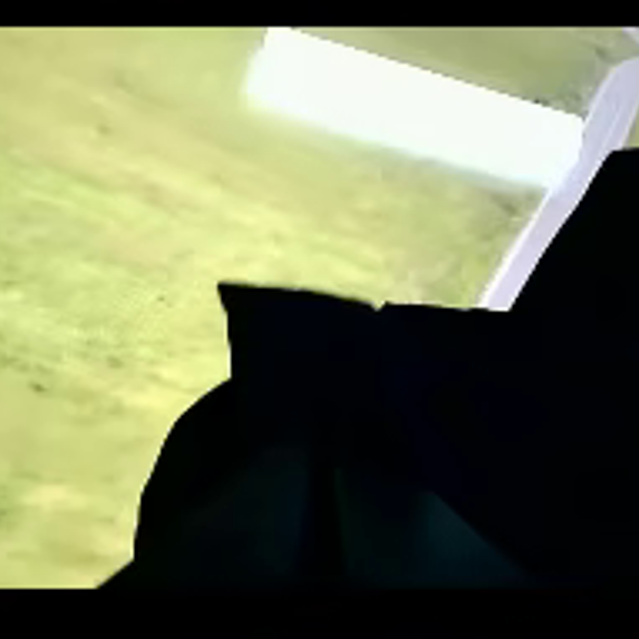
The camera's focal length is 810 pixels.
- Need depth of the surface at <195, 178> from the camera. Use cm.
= 38.5
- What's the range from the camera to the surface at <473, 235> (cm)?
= 42.0
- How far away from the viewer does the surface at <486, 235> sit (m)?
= 0.422
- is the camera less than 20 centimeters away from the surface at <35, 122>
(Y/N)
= N.
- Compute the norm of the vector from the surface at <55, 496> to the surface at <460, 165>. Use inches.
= 10.2
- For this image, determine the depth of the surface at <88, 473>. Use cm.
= 37.2
